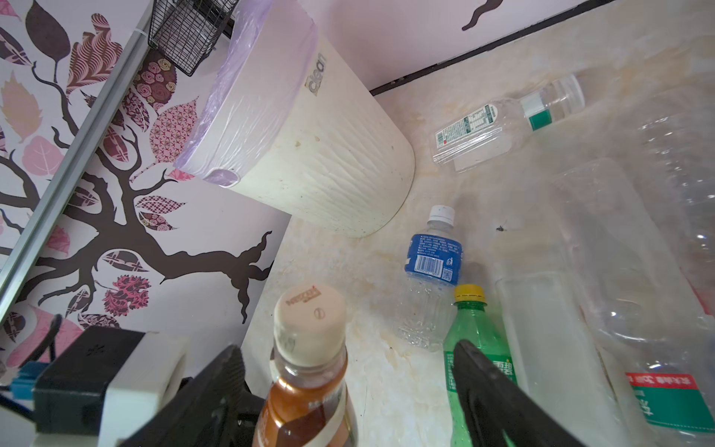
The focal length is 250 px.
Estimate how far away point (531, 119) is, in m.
0.289
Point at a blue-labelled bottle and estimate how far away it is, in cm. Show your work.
Pixel: (431, 263)
Edge pixels: (420, 346), (443, 205)
Size in pixels = √((443 - 420)² + (346 - 205)²) = 143 px
True size ≈ 17.4 cm
Depth = focal length · true size / size in pixels = 250 · 17.4 / 143 = 30.4 cm
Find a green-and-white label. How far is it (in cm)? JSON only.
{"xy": [470, 125], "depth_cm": 32.1}
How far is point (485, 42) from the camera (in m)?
0.451
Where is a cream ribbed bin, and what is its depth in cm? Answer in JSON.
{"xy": [321, 166], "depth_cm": 32.2}
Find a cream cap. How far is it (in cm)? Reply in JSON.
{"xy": [310, 321], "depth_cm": 11.5}
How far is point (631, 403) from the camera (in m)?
0.173
